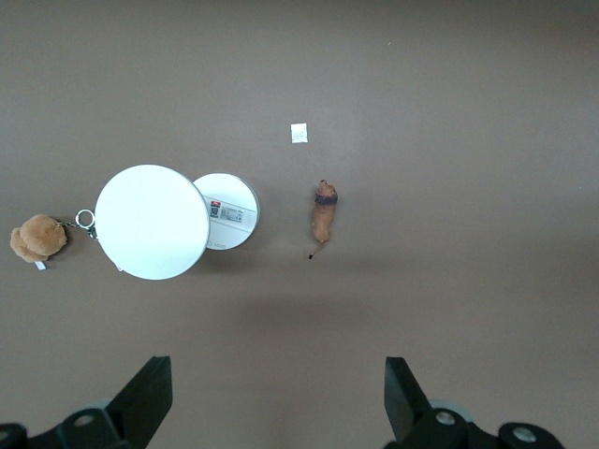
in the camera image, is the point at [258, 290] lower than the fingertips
no
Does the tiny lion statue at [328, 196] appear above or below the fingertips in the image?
above
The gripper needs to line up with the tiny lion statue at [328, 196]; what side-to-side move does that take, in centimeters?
4.6 cm to the right
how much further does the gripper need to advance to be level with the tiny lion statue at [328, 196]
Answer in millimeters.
roughly 361 mm
